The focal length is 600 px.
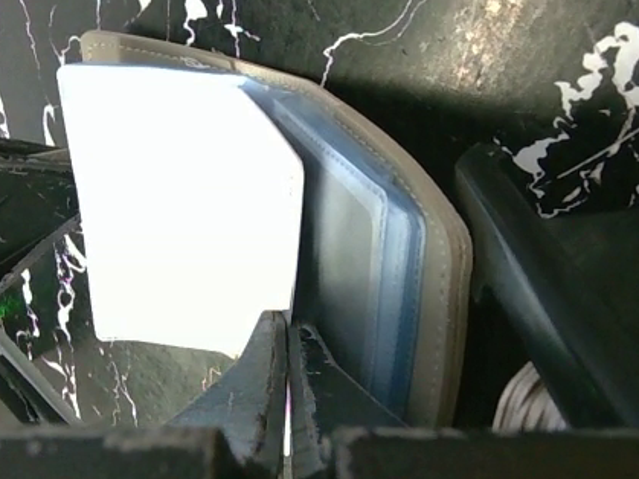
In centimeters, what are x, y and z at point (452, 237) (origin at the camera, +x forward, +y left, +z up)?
(11.4, -2.5, 0.0)

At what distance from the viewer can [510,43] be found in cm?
11.6

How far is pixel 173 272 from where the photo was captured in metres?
0.19

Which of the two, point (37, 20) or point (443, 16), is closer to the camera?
point (443, 16)

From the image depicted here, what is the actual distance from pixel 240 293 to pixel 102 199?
53mm

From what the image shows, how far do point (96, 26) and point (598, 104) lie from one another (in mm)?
153

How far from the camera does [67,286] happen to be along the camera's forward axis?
10.96 inches

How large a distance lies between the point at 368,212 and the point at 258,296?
0.07 meters

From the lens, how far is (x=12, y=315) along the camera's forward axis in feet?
1.12

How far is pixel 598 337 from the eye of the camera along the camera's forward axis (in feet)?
0.20

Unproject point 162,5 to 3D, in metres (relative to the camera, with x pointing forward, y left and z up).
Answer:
(0.168, 0.045, 0.066)

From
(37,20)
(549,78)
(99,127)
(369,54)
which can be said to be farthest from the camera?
(37,20)

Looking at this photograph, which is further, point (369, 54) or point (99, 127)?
point (99, 127)

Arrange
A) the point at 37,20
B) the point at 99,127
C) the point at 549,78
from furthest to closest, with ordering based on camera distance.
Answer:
the point at 37,20, the point at 99,127, the point at 549,78

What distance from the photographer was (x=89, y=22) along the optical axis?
19.2 centimetres

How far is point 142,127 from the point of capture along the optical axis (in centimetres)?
17.5

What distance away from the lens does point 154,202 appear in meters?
0.18

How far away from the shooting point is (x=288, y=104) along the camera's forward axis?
146 millimetres

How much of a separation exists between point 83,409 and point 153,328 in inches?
6.39

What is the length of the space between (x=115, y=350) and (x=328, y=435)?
0.739ft

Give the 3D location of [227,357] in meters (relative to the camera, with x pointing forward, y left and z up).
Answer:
(0.218, 0.034, -0.044)

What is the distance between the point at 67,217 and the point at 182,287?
47 millimetres
